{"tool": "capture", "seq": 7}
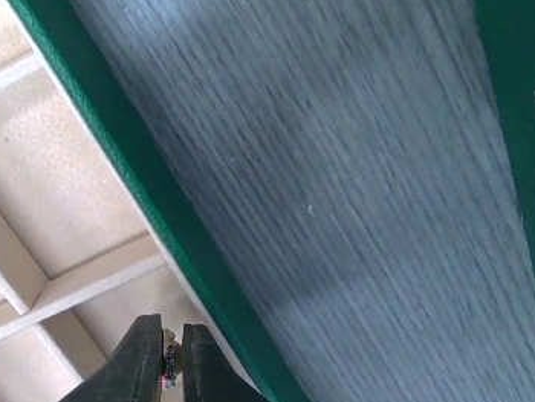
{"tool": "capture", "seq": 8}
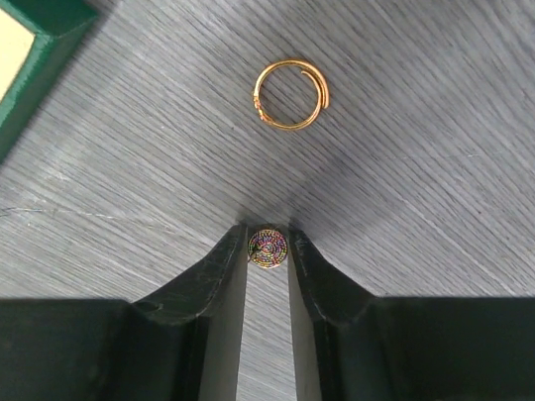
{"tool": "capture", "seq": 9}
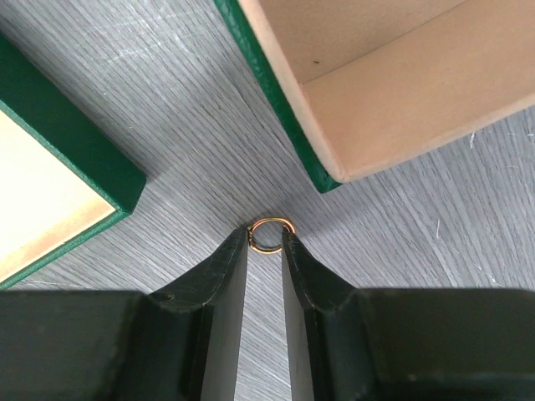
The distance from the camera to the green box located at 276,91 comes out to 0.056 meters.
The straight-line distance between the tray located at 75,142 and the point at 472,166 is 0.151 meters.
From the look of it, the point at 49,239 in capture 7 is 0.142 meters from the camera.
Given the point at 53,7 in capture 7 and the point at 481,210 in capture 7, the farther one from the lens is the point at 481,210 in capture 7.
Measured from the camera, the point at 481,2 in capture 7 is 0.124 meters away.
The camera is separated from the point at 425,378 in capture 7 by 0.171 meters.
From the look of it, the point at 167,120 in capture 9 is 0.116 meters from the camera.
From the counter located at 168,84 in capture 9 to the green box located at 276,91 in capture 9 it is 0.067 meters.
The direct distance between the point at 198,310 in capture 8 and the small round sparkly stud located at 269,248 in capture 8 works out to 0.078 meters.
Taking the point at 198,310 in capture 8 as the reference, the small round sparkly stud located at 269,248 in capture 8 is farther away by 0.077 meters.
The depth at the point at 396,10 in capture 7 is 0.130 meters.
